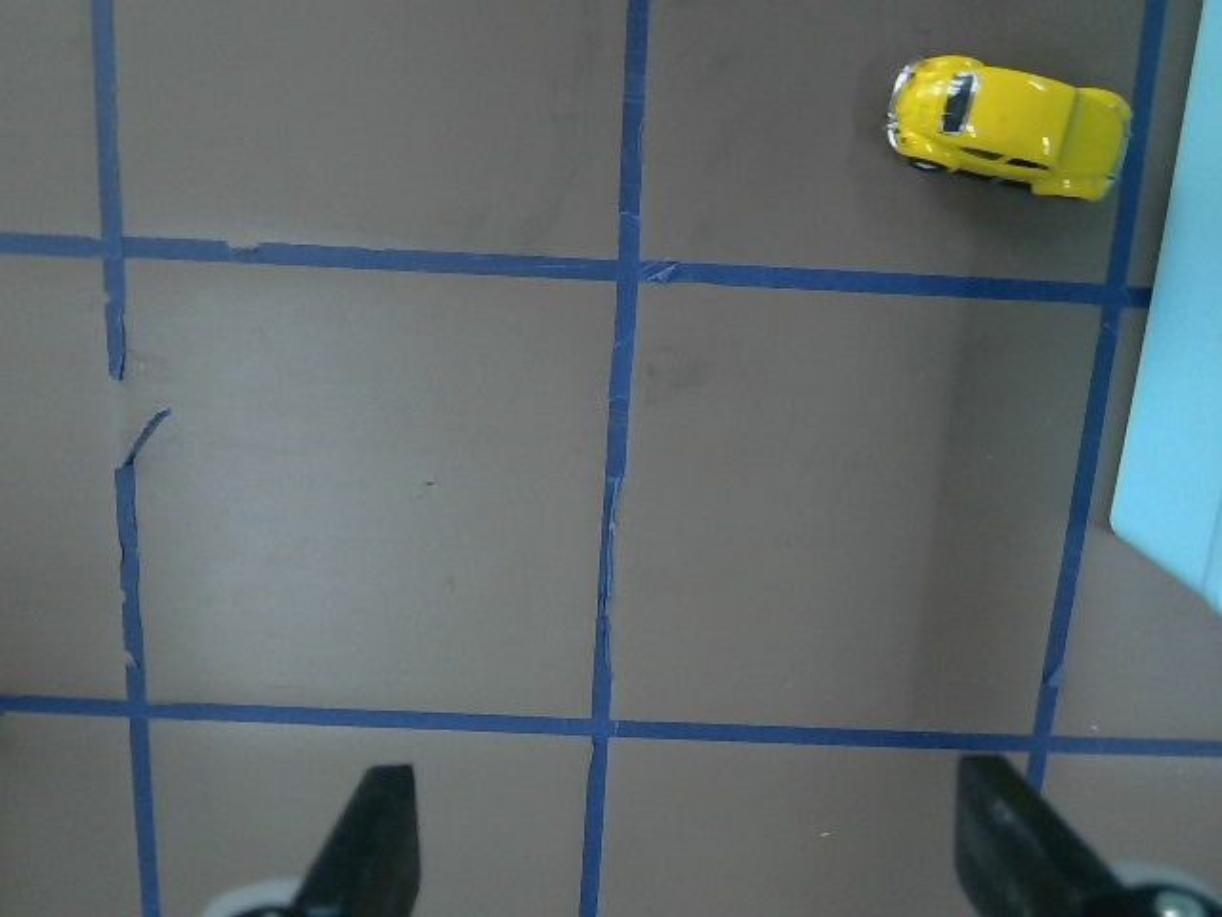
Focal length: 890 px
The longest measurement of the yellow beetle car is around 102 mm.
